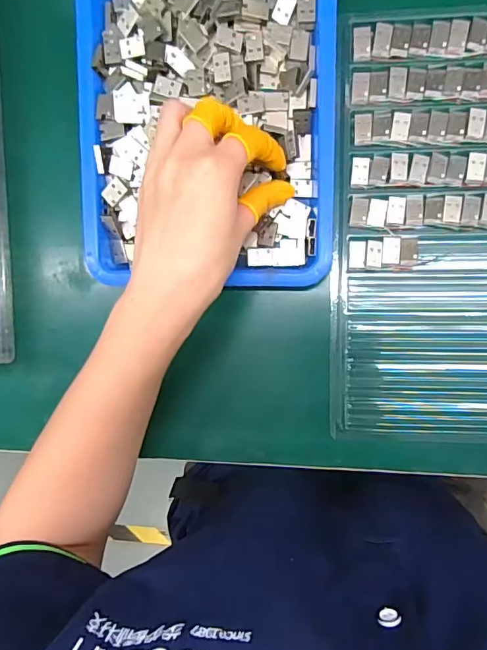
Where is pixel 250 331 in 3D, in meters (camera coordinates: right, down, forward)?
(0.006, 0.006, 0.352)

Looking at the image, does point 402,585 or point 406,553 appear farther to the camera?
point 406,553

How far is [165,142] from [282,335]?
15.1 centimetres

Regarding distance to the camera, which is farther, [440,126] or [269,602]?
[440,126]

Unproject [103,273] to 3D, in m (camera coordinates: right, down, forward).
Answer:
(-0.098, -0.036, 0.336)

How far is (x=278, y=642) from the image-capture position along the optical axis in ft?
0.607

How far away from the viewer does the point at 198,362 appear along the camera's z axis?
0.358 metres

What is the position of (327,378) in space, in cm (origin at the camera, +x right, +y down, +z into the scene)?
(6.3, 4.1, 33.5)

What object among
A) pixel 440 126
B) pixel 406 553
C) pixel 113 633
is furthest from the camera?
pixel 440 126

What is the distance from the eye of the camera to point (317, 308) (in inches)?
13.22

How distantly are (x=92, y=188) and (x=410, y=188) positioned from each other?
0.726 ft

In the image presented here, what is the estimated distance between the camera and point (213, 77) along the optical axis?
1.069ft

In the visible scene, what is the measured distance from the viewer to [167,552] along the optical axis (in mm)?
270

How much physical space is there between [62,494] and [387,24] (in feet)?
1.226

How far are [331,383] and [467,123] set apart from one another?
20.1 centimetres

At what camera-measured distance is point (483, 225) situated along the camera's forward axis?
307mm

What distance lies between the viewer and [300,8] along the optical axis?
0.315 meters

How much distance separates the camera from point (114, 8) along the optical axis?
0.340 m

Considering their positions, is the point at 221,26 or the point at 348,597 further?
the point at 221,26

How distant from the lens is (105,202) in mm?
336

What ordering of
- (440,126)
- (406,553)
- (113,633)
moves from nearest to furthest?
1. (113,633)
2. (406,553)
3. (440,126)

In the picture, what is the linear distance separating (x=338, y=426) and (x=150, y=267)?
17.5cm

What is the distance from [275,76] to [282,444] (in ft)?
0.857
